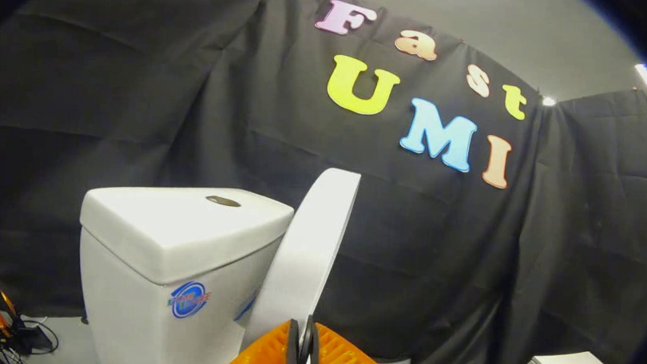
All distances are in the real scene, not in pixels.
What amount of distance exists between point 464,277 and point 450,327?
298mm

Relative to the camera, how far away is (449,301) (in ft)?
3.319

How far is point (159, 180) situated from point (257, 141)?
0.432 metres

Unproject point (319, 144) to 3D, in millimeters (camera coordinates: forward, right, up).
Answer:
(1061, -17, 179)

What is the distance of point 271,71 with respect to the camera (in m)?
1.057

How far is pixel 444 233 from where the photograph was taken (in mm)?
1043

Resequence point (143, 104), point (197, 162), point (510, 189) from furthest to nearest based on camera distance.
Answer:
point (510, 189), point (197, 162), point (143, 104)

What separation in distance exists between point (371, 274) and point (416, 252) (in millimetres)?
221

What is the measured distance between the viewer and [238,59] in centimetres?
102.3

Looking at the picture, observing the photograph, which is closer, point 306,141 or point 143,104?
point 143,104

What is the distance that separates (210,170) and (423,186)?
2.876 ft

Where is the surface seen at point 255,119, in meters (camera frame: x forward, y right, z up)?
(1.023, -0.273, 0.301)

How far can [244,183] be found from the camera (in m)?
1.002

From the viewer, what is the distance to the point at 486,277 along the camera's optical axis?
3.253 ft

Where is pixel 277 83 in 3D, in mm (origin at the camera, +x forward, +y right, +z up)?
(1067, -192, 503)

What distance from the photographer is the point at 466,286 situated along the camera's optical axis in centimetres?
102.2

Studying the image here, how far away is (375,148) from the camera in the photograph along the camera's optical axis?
1.087 m

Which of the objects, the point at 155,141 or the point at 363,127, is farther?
the point at 363,127

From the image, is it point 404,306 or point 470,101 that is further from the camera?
point 470,101

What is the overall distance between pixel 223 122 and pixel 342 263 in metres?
0.811

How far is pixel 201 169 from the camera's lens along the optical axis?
0.945m

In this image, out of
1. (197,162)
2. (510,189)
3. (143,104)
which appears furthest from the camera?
(510,189)

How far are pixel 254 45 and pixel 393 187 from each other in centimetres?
96.4
